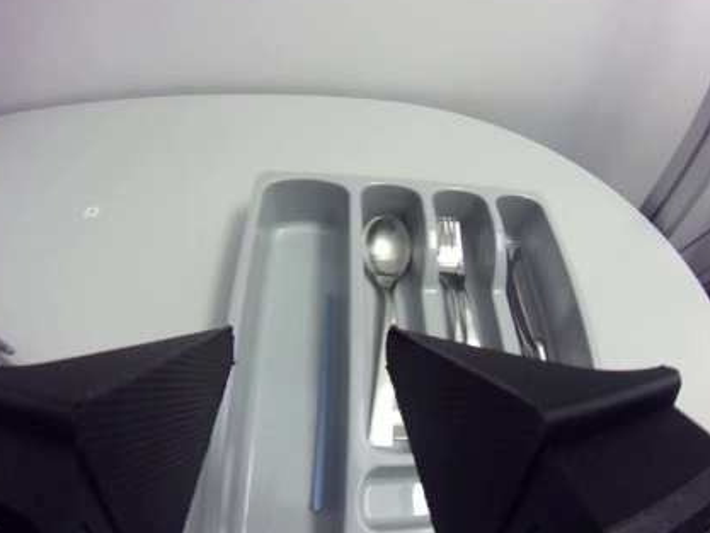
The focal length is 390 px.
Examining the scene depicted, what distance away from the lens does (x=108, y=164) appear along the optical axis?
409mm

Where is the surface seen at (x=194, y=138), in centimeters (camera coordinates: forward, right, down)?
(45.4, -20.7, -16.5)

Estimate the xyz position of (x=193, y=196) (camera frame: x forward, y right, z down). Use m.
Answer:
(0.389, -0.175, -0.075)

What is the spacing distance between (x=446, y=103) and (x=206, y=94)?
15.35 inches

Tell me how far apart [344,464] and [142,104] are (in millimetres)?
570

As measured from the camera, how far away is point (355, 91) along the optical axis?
1.833 ft

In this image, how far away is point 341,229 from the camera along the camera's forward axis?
350mm

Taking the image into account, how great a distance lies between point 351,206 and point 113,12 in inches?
19.10

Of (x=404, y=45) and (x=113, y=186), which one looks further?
(x=404, y=45)

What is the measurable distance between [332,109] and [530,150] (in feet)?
0.985

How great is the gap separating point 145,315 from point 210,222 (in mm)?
120

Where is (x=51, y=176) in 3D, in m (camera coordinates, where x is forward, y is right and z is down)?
(0.387, -0.399, -0.113)

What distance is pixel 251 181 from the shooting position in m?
0.413

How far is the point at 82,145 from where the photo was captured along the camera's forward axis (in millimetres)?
430

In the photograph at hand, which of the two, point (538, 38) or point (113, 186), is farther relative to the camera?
point (538, 38)

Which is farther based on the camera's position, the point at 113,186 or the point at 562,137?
the point at 562,137

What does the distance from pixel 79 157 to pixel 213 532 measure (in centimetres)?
48.5

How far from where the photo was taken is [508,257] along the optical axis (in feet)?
1.245

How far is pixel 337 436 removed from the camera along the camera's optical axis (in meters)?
0.252

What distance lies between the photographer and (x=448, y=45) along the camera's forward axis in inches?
19.58

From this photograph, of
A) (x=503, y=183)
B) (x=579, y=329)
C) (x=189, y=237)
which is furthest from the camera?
(x=503, y=183)

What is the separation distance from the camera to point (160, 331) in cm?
29.3

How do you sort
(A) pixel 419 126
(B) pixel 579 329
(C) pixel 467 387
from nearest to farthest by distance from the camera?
(C) pixel 467 387
(B) pixel 579 329
(A) pixel 419 126
